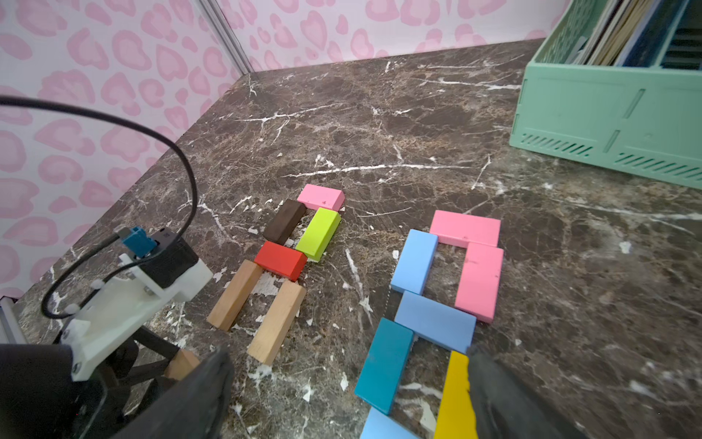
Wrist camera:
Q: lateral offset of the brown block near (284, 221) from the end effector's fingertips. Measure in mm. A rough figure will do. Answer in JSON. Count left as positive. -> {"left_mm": 86}
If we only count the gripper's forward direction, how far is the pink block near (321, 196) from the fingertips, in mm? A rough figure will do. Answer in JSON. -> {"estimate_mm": 244}
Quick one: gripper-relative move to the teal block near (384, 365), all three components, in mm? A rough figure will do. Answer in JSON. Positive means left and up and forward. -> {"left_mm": -29, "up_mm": -99, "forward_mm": 67}
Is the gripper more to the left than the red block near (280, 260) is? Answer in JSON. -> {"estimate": false}
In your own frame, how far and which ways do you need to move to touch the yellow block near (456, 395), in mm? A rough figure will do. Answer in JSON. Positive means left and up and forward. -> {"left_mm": -76, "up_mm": -95, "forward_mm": 43}
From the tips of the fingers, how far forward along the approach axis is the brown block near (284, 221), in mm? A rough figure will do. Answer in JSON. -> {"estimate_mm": 226}
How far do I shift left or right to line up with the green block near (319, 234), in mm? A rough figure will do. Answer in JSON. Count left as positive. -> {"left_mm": 36}
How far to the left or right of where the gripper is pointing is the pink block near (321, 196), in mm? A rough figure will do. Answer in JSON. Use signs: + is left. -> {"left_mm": 38}
